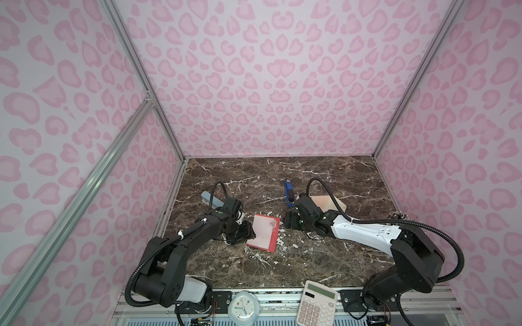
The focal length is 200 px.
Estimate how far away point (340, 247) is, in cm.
87.9
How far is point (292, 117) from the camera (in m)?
1.075
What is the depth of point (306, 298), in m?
0.735
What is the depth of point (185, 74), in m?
0.902
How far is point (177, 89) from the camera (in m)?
0.953
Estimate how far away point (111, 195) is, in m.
0.741
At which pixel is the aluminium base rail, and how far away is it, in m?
(277, 303), 0.753 m
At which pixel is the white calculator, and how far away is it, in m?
(317, 306), 0.721 m
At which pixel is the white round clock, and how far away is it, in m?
(244, 307), 0.713 m
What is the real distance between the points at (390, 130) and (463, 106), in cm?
37.3
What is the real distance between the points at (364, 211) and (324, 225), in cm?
46.6
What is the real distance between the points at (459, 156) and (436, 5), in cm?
54.4
